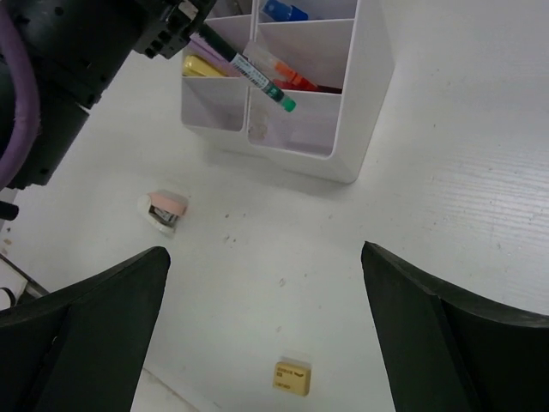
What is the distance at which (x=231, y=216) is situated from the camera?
0.400 metres

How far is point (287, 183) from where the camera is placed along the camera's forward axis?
37.5 centimetres

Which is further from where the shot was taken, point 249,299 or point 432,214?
point 249,299

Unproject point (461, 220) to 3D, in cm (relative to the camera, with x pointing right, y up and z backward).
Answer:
(15.7, -1.0, -28.4)

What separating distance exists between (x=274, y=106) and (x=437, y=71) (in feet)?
0.530

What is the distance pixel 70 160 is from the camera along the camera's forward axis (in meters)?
0.605

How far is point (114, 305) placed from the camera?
0.329 ft

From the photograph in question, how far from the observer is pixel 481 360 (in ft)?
0.205

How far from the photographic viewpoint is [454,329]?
72 mm

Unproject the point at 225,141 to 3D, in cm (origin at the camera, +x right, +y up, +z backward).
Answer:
(-5.8, 7.6, -38.4)

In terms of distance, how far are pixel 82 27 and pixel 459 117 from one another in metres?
0.297

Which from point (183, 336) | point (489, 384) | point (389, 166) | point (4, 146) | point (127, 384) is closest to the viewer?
point (489, 384)

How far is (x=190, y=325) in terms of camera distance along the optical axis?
389mm

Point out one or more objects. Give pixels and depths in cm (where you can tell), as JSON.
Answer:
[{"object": "green-tipped pen", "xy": [258, 81]}, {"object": "yellow highlighter", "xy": [201, 66], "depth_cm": 35.5}]

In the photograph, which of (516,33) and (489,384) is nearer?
(489,384)

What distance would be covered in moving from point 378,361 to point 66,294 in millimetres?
266

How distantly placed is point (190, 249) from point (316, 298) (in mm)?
174

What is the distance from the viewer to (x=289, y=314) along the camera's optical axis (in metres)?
0.335
